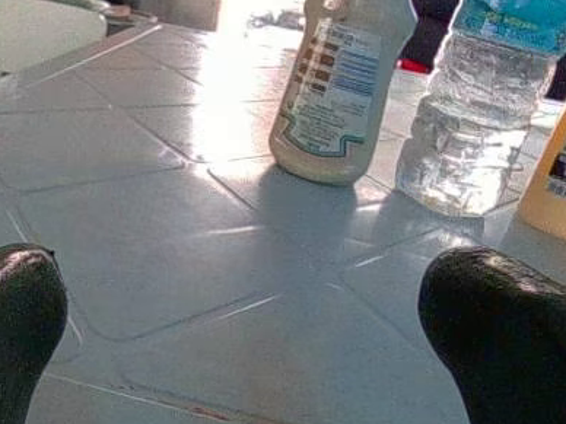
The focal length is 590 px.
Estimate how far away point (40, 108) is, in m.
0.364
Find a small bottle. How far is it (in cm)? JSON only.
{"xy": [342, 47], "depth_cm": 29.8}
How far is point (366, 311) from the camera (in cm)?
22.3
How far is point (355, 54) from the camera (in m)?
0.298
